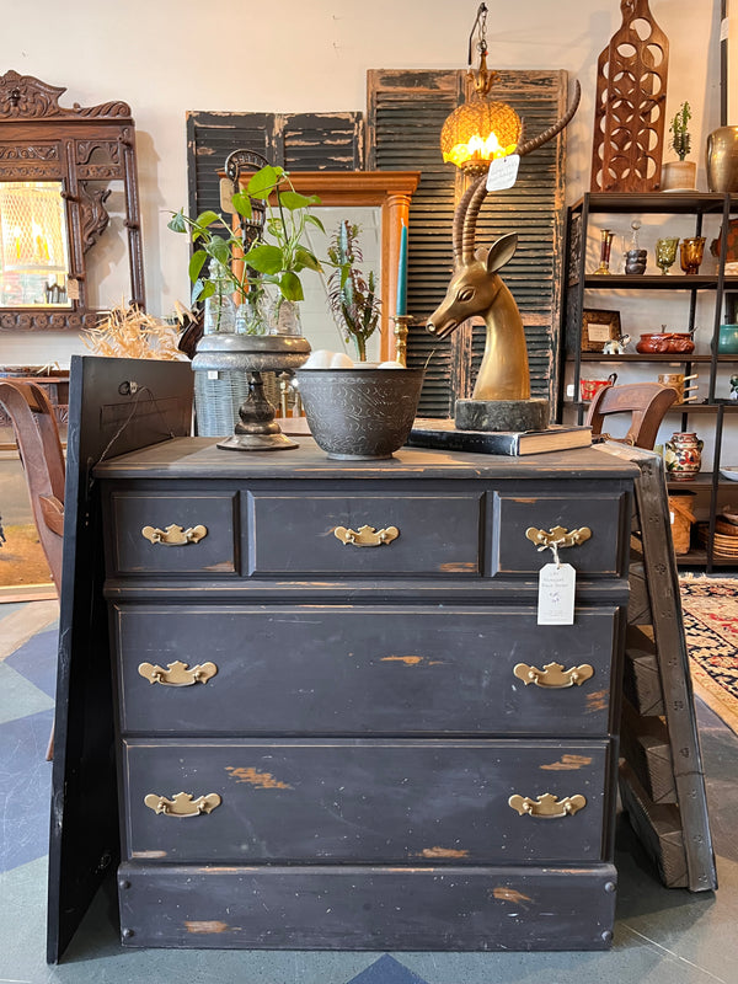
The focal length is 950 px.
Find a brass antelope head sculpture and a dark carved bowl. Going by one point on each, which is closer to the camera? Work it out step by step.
Brass antelope head sculpture: at (490, 290), depth ≈ 163.3 cm
Dark carved bowl: at (361, 408), depth ≈ 145.1 cm
Compare the depths: 145.1 < 163.3
Closer to the camera: dark carved bowl
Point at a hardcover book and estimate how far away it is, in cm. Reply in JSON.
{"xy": [496, 438], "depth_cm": 153.4}
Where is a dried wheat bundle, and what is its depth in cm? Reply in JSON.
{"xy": [132, 336], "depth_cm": 225.0}
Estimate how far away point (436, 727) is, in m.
1.498
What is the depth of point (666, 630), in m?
1.611
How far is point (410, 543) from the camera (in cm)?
145.0
